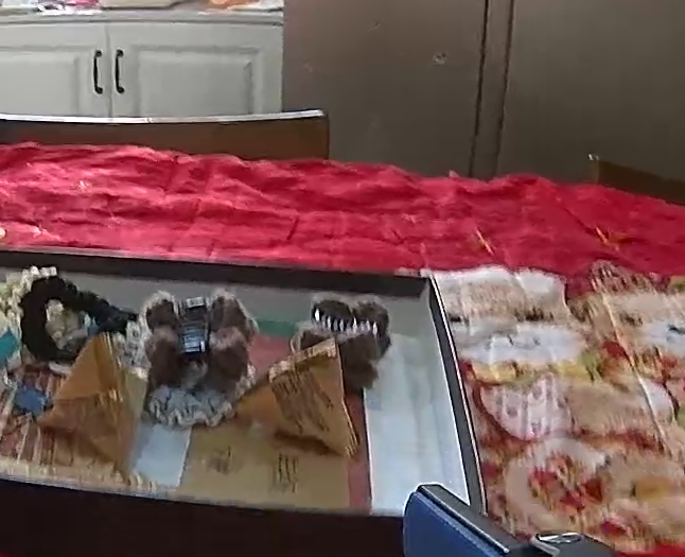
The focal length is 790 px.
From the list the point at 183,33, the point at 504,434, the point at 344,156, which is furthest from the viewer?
the point at 183,33

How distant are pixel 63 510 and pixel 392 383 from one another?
0.196 meters

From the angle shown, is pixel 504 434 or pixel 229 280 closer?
pixel 504 434

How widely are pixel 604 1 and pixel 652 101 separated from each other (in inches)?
8.79

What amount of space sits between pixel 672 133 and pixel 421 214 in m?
1.093

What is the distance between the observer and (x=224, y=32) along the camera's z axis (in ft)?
6.047

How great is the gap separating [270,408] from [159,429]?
55mm

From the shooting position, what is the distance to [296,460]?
0.350m

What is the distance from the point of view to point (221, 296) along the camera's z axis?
0.382m

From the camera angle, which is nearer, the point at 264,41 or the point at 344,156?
the point at 344,156

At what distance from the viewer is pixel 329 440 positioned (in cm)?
35.2

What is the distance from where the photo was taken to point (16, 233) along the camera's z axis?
56.9 cm

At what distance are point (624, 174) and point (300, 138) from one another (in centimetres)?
36.8

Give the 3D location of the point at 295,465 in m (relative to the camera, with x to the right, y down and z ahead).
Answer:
(-0.020, 0.083, 0.346)

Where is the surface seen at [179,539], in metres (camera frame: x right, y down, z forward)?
(-0.057, 0.095, 0.271)

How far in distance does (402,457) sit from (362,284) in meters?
0.133

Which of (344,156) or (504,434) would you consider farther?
(344,156)

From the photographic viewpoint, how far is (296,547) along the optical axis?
272mm

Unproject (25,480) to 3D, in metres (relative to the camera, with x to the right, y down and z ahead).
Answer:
(-0.113, 0.074, 0.264)

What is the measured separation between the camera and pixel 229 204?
0.640 meters

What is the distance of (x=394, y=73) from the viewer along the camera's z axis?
4.969 feet

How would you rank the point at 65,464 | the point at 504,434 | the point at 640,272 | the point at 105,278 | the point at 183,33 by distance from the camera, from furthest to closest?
the point at 183,33 → the point at 640,272 → the point at 105,278 → the point at 504,434 → the point at 65,464

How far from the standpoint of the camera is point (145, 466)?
1.097 feet
